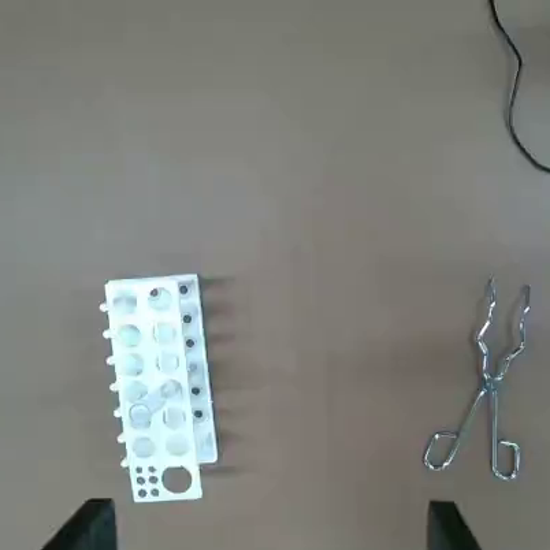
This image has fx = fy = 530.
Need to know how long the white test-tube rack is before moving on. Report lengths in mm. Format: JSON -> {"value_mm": 223}
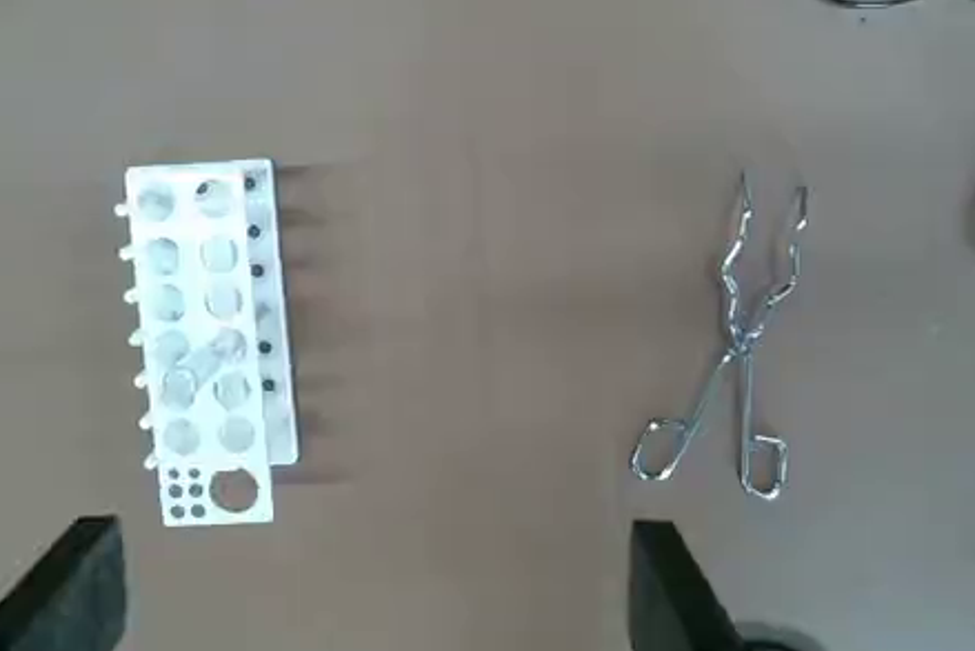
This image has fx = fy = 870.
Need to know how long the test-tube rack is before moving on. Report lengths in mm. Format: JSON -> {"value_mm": 225}
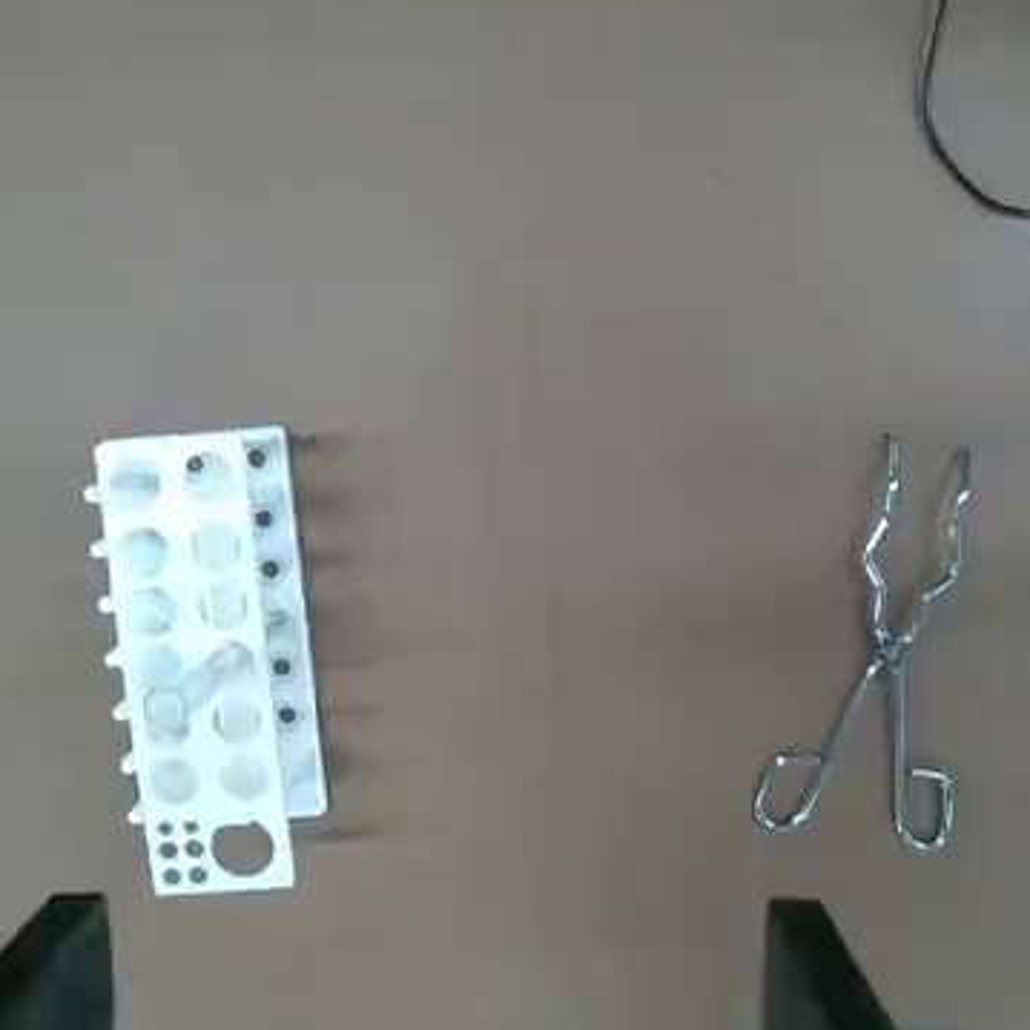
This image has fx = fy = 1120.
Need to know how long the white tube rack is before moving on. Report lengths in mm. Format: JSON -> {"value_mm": 223}
